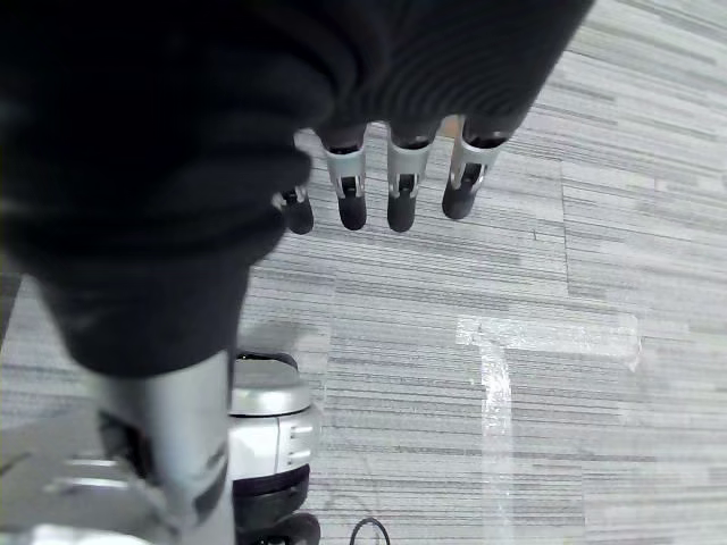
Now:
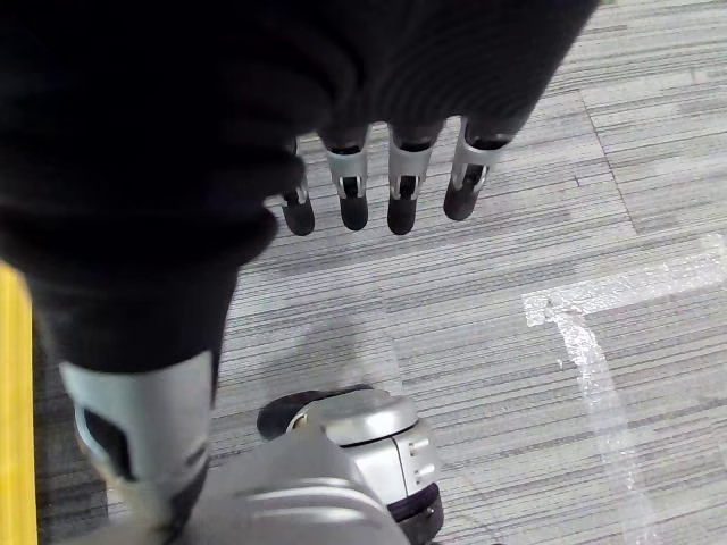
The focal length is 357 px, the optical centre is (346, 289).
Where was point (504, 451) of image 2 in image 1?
[400, 446]
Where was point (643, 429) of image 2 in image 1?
[524, 461]
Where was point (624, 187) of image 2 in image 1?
[570, 253]
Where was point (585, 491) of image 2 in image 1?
[459, 502]
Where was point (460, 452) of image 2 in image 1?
[361, 437]
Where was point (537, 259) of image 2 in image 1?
[481, 288]
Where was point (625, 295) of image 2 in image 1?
[543, 343]
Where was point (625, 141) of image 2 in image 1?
[583, 215]
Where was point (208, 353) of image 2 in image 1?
on the gripper
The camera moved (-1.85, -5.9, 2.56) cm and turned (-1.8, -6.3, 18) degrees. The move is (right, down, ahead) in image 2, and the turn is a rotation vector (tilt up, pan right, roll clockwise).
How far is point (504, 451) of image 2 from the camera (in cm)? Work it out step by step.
Match in image 1: (400, 446)
Lens distortion: small
Corrected for the turn = (400, 446) rotated by (1.8, 6.3, -18) degrees = (485, 407)
Shift in y = 407 - 451 = -44 px
Pixels from centre = 407 - 289 = 118 px
Depth = (focal length * move down - pixels from centre * move ahead) / shift = (357 * (-5.9) - 118 * 2.56) / (-44) = (-2106.3 - 302.08) / (-44) = -2408.38 / (-44) = 54.7 cm
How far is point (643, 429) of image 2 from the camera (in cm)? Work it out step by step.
Match in image 1: (524, 461)
Lens distortion: small
Corrected for the turn = (524, 461) rotated by (1.8, 6.3, -18) degrees = (620, 386)
Shift in y = 386 - 429 = -43 px
Pixels from centre = 386 - 289 = 97 px
Depth = (focal length * move down - pixels from centre * move ahead) / shift = (357 * (-5.9) - 97 * 2.56) / (-43) = (-2106.3 - 248.32) / (-43) = -2354.62 / (-43) = 54.8 cm
